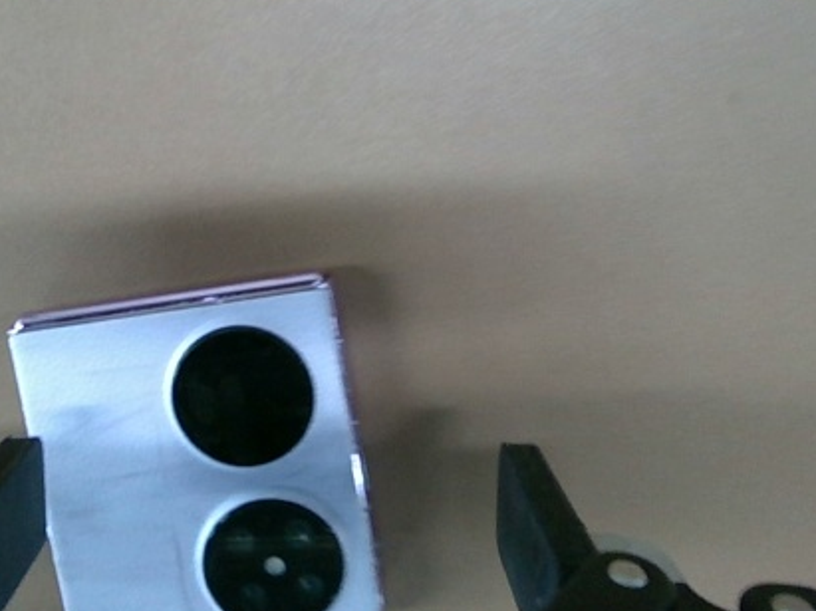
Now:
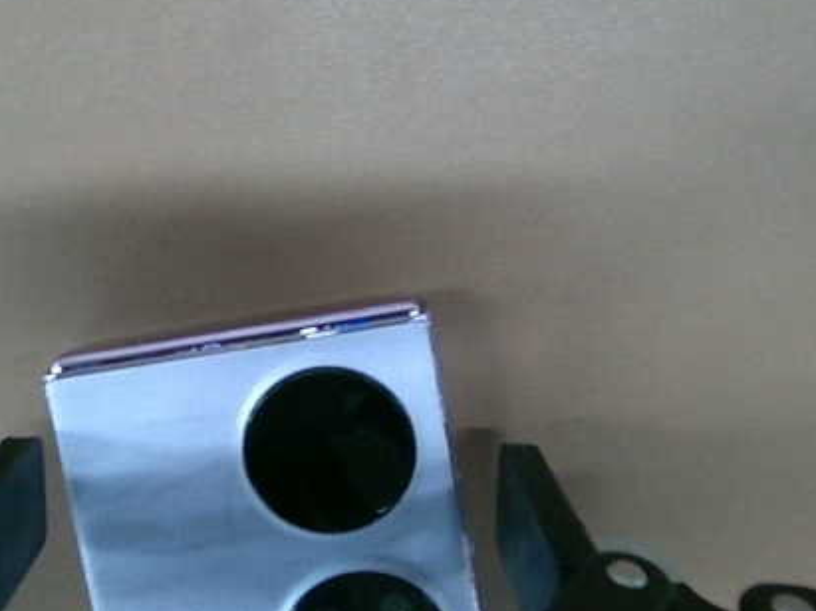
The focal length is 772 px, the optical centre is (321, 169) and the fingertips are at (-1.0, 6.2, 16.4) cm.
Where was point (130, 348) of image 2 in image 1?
[79, 309]
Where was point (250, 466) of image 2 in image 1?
[177, 408]
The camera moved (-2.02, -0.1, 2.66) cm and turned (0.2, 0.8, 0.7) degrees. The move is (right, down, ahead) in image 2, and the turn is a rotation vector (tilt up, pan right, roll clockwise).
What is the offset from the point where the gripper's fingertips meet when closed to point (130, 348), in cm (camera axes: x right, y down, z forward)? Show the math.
Same point in image 1: (79, 309)
Lens distortion: small
Without the rotation = (79, 309) rotated by (-0.2, -0.8, -0.7) degrees = (69, 315)
Shift in x = 69 - 130 = -61 px
Pixels from centre = 69 - 321 = -252 px
Depth = (focal length * move right - pixels from centre * move ahead) / shift = (772 * (-2.02) - (-252) * 2.66) / (-61) = (-1559.44 - (-670.32)) / (-61) = -889.12 / (-61) = 14.6 cm
Right of the camera = (x - centre x) * depth / focal length = (130 - 321) * 14.6 / 772 = -3.6 cm
Down from the camera = (y - centre y) * depth / focal length = (348 - 169) * 14.6 / 772 = 3.4 cm
From the fingertips = (right, down, depth) - fingertips = (-3.6, 3.4, 14.6) - (-1.0, 6.2, 16.4) = (-2.6, -2.8, -1.8) cm
Would the fingertips close on that exact spot? no
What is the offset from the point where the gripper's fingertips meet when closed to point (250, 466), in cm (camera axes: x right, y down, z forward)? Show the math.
Same point in image 1: (177, 408)
Lens distortion: small
Without the rotation = (177, 408) rotated by (-0.2, -0.8, -0.7) degrees = (169, 413)
Shift in x = 169 - 250 = -81 px
Pixels from centre = 169 - 321 = -152 px
Depth = (focal length * move right - pixels from centre * move ahead) / shift = (772 * (-2.02) - (-152) * 2.66) / (-81) = (-1559.44 - (-404.32)) / (-81) = -1155.12 / (-81) = 14.3 cm
Right of the camera = (x - centre x) * depth / focal length = (250 - 321) * 14.3 / 772 = -1.3 cm
Down from the camera = (y - centre y) * depth / focal length = (466 - 169) * 14.3 / 772 = 5.5 cm
From the fingertips = (right, down, depth) - fingertips = (-1.3, 5.5, 14.3) - (-1.0, 6.2, 16.4) = (-0.3, -0.7, -2.1) cm
Would the fingertips close on that exact spot? yes
